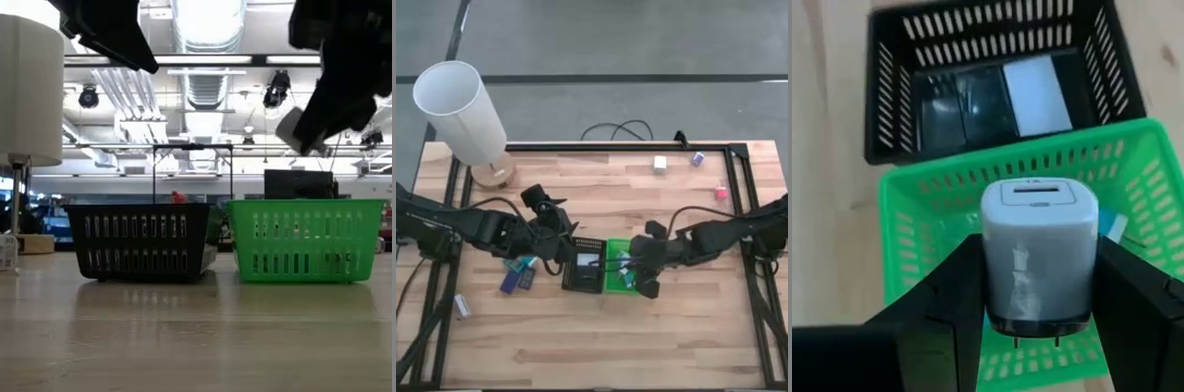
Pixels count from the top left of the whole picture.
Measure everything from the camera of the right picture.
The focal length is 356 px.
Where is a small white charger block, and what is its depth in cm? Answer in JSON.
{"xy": [1039, 253], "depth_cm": 8.4}
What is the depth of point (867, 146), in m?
0.194
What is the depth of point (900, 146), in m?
0.226
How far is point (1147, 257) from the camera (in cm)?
20.8
